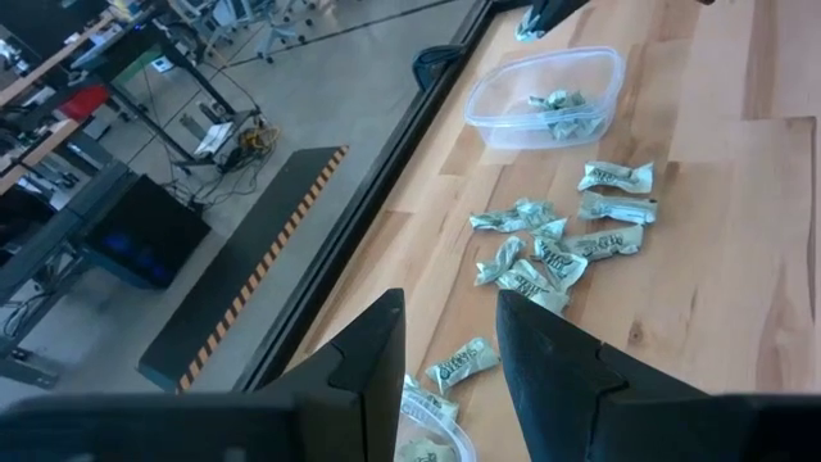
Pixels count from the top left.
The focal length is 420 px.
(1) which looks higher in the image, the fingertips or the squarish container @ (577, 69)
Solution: the squarish container @ (577, 69)
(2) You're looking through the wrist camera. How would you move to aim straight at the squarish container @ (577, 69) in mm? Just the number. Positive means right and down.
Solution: 159, -70
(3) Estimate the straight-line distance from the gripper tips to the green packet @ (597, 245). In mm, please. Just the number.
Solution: 238
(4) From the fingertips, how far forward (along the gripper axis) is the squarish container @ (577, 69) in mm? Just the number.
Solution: 367
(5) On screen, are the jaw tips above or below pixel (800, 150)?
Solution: below
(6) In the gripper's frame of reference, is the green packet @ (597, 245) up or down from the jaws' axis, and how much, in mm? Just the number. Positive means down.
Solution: 58
